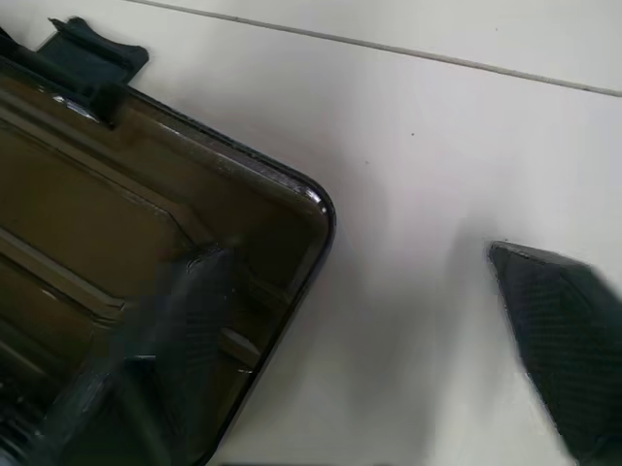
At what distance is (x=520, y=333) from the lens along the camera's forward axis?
0.083 m

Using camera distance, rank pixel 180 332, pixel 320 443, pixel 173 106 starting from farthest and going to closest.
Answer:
1. pixel 173 106
2. pixel 320 443
3. pixel 180 332

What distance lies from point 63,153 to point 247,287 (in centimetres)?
7.6

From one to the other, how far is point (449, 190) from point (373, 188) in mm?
22

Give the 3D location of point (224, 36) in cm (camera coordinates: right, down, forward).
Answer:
(-2.8, -6.7, 13.0)

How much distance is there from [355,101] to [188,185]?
2.25 inches

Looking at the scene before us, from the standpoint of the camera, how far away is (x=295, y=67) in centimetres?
12.3

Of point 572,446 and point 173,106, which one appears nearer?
point 572,446

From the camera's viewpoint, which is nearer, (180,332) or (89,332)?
(180,332)

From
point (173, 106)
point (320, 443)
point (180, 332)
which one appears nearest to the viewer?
point (180, 332)

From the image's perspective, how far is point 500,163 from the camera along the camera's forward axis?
0.111m

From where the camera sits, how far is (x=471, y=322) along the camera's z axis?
10.0 centimetres

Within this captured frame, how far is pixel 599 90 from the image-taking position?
0.375 ft

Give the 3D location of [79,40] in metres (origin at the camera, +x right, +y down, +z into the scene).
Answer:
(-0.079, -0.067, 0.131)

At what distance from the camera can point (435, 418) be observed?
9.5 centimetres

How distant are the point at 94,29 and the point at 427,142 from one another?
12.1 cm

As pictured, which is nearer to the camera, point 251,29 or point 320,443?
point 320,443

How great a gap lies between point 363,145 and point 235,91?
44 millimetres

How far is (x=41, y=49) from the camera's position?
131 mm

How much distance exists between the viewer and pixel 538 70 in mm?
117

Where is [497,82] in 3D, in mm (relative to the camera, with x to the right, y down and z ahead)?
(59, -47, 118)

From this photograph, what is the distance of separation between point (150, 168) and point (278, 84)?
47 mm

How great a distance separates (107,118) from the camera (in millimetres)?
121
